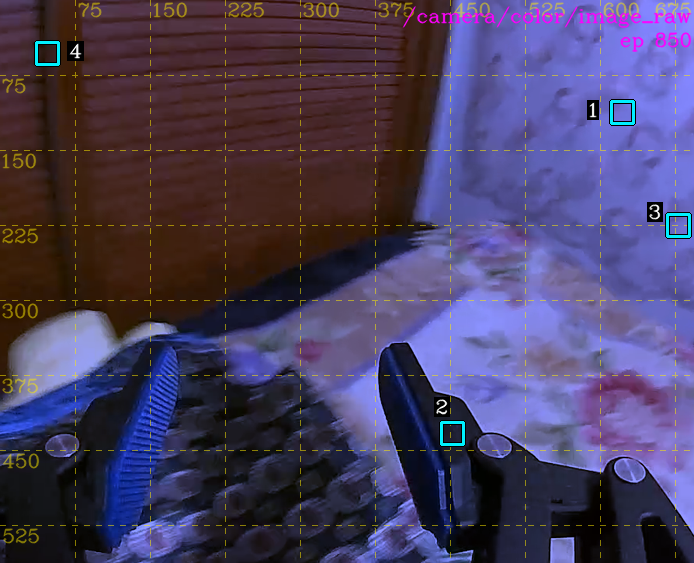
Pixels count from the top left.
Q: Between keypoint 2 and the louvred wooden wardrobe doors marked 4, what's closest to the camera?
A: keypoint 2
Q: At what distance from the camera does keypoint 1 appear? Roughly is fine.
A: 110 centimeters
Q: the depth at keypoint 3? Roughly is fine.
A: 110 centimeters
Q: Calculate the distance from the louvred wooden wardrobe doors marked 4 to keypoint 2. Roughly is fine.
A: 49 centimeters
